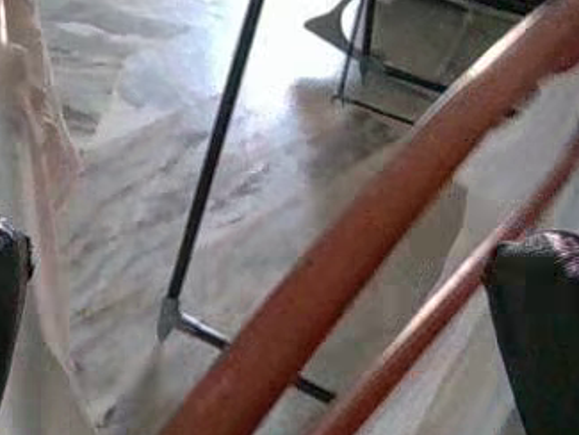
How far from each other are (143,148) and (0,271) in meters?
1.151

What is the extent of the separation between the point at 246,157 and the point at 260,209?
0.117m

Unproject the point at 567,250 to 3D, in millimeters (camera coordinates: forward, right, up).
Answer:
(95, 34, -4)

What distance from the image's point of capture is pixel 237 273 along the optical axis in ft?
3.511

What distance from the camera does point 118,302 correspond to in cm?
98.5

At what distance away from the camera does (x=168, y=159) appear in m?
1.203

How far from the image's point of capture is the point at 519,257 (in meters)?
0.099

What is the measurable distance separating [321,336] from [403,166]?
0.044m

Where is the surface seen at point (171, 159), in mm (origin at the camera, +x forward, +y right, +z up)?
(1204, -199, 97)

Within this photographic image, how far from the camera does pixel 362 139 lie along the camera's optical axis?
52.73 inches

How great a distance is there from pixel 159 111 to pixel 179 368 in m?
0.536

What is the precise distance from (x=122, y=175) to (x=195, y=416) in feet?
3.526

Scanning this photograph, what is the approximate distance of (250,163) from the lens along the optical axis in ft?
4.053

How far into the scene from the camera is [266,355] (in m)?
0.128

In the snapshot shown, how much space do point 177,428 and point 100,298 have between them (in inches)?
35.47

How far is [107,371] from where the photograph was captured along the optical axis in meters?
0.907

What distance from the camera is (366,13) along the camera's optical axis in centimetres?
139.7

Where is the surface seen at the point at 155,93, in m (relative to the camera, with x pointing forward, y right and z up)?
(1.325, -0.249, 0.229)
